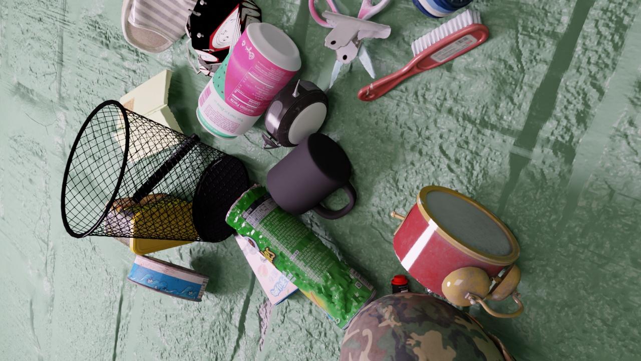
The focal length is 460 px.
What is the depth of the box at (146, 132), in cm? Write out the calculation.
Edge pixels: (169, 70), (131, 162)
True size across the line of sight: about 18.2 cm
Size in pixels = sqrt((169 - 131)^2 + (162 - 70)^2) = 100 px
Distance = focal length * true size / size in pixels = 460 * 18.2 / 100 = 83.7 cm
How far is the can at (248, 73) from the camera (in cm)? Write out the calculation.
Edge pixels: (284, 31), (210, 133)
True size across the line of sight: about 18.0 cm
Size in pixels = sqrt((284 - 210)^2 + (133 - 31)^2) = 126 px
Distance = focal length * true size / size in pixels = 460 * 18.0 / 126 = 65.7 cm
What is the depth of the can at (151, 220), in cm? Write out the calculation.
Edge pixels: (105, 232), (192, 212)
True size across the line of sight: about 15.5 cm
Size in pixels = sqrt((192 - 105)^2 + (232 - 212)^2) = 89 px
Distance = focal length * true size / size in pixels = 460 * 15.5 / 89 = 80.1 cm
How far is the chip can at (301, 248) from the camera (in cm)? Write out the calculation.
Edge pixels: (238, 198), (359, 309)
True size across the line of sight: about 22.4 cm
Size in pixels = sqrt((359 - 238)^2 + (309 - 198)^2) = 164 px
Distance = focal length * true size / size in pixels = 460 * 22.4 / 164 = 62.8 cm
